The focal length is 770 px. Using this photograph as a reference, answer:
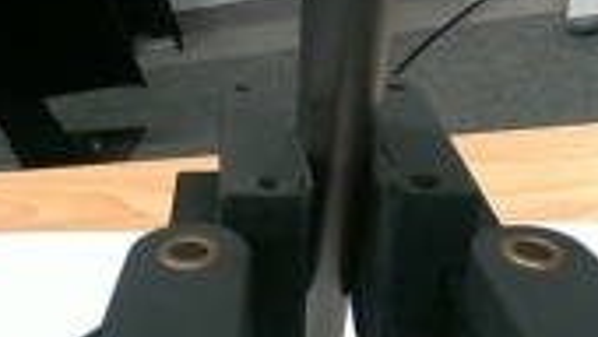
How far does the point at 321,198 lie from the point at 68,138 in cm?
168.4

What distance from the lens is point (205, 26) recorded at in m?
2.051

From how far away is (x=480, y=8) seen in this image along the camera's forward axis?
168.4 cm

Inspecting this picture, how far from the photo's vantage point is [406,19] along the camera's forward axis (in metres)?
1.752

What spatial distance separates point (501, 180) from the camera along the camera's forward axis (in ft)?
1.148

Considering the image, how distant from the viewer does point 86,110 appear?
1.932 metres

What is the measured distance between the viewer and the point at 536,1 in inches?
64.08

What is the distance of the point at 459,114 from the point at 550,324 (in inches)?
55.00

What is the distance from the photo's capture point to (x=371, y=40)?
8.0 centimetres

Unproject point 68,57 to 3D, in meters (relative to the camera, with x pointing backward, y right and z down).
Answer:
(-1.508, -0.467, -0.225)

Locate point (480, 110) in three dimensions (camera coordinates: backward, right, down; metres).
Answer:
(-1.422, 0.330, -0.110)

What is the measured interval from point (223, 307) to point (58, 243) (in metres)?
0.351

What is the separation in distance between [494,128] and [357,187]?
1328 millimetres

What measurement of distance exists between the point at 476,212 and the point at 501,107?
1.376 meters

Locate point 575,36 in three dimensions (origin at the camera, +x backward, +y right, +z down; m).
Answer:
(-1.490, 0.530, -0.258)

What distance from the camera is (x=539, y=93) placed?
4.587ft

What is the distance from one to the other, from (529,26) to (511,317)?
62.82 inches

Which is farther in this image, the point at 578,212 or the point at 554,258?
the point at 578,212

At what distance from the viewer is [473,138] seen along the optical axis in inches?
14.89
